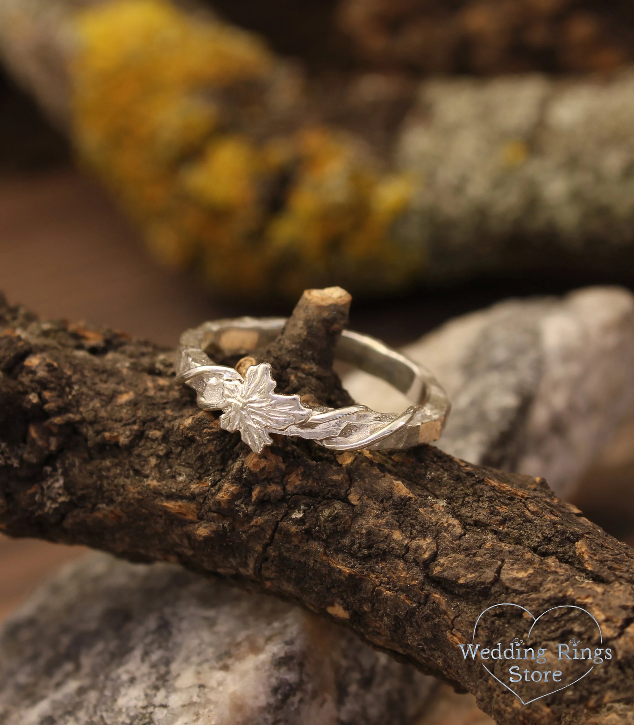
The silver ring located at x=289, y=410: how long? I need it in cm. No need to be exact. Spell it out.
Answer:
two centimetres
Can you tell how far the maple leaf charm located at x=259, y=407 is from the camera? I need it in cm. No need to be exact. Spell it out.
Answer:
seven centimetres
